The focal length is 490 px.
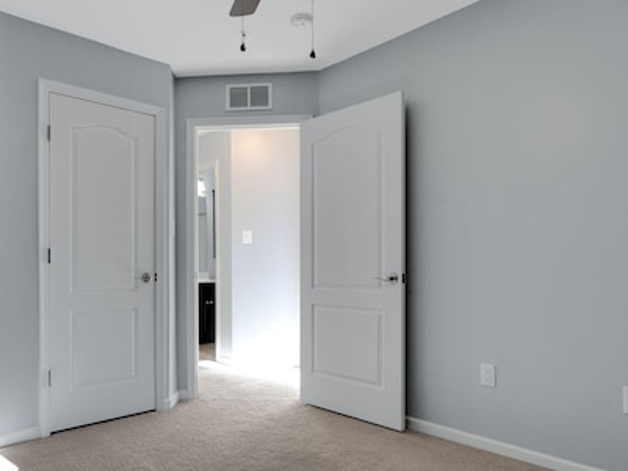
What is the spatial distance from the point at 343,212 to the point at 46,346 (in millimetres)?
2117

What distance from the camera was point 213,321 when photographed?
6000 millimetres

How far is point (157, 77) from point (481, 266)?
2.49 meters

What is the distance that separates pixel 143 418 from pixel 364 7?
9.50ft

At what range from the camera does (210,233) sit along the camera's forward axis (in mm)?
6234

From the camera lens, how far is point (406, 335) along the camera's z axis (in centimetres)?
328

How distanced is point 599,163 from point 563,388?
1.11m

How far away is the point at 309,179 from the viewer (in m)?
3.70

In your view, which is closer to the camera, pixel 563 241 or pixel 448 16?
pixel 563 241

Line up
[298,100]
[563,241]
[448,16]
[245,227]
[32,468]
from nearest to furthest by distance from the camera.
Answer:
[32,468], [563,241], [448,16], [298,100], [245,227]

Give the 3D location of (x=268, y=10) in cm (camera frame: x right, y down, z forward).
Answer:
(-28, -128, 290)

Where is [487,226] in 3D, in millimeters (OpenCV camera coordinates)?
(953, -43, 2969)

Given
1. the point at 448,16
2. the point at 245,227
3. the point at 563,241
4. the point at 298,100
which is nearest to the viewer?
the point at 563,241

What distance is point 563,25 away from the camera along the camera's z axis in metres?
2.76

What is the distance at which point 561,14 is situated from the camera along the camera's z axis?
9.07 ft

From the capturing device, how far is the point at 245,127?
3.83 metres

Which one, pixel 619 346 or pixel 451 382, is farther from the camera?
pixel 451 382

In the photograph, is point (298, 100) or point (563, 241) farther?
point (298, 100)

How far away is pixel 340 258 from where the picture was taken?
11.4 ft

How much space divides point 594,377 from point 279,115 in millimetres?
2579

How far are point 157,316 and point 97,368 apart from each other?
0.54m

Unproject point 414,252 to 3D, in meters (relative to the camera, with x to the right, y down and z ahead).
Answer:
(0.62, 0.12, 3.30)

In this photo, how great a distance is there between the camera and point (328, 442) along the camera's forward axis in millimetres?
2864
